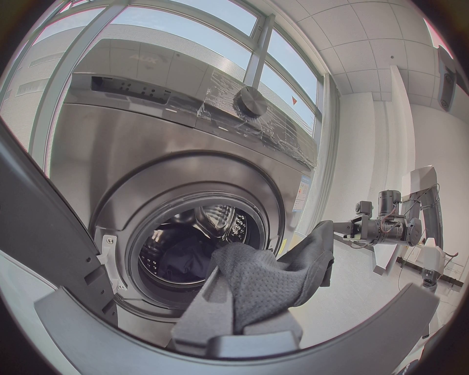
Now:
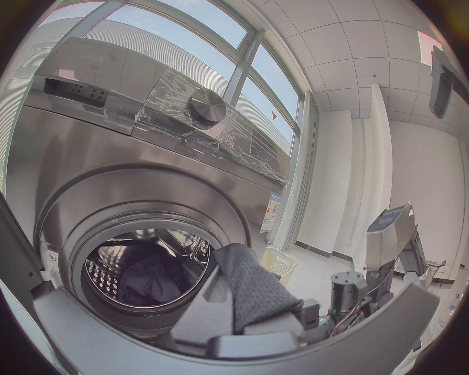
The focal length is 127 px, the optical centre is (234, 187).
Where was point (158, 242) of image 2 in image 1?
[194, 225]
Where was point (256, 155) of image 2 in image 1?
[290, 142]
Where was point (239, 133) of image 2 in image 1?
[276, 123]
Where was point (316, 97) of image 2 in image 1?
[336, 79]
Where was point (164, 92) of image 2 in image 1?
[217, 91]
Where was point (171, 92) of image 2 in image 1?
[222, 90]
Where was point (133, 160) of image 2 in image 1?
[195, 148]
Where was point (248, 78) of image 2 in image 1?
[265, 64]
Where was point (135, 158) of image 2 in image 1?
[197, 146]
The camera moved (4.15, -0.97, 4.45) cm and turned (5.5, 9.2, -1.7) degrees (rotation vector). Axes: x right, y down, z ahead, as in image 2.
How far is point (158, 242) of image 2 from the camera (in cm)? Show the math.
In image 1: (194, 225)
Lens distortion: too large to triangulate
Depth ~ 41.7 cm
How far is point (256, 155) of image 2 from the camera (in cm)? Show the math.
In image 1: (290, 142)
Lens distortion: too large to triangulate
Depth ~ 25.1 cm
